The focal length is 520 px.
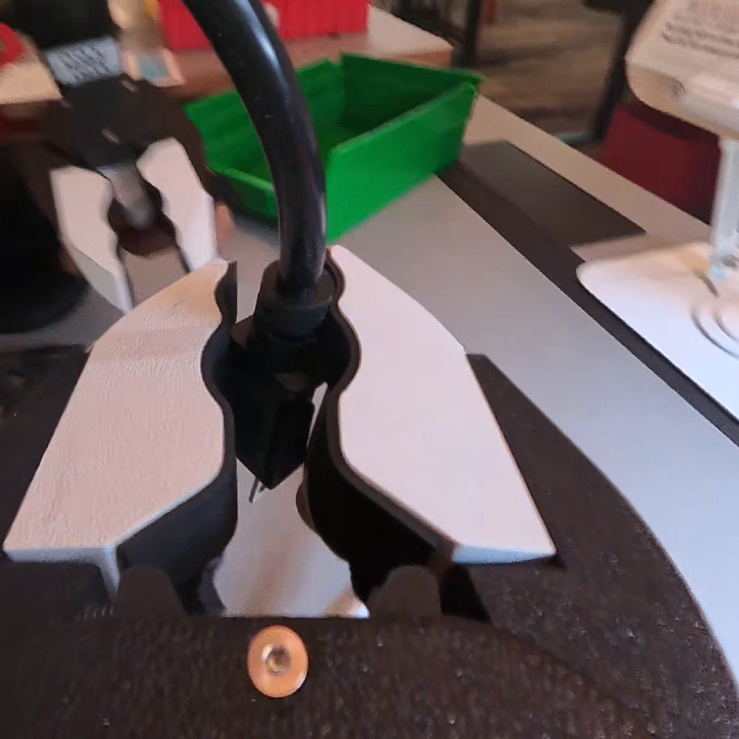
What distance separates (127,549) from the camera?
0.063 metres

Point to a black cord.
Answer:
(253,35)

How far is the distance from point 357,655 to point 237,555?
263 mm

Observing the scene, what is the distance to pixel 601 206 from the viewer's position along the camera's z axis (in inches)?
23.12

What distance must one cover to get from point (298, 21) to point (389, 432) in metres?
1.039

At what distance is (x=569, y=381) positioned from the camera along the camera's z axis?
1.332 feet

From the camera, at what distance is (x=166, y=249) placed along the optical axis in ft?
1.069

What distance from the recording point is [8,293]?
15.89 inches

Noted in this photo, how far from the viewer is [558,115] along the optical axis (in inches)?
108.34

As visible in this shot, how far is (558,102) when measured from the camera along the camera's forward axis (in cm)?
290.1

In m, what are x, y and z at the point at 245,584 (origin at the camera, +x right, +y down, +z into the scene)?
(-0.068, 0.109, 0.288)

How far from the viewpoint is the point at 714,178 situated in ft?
6.359

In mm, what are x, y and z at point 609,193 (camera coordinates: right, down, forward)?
(259, -201, 610)

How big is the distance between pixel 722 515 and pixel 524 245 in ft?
0.903
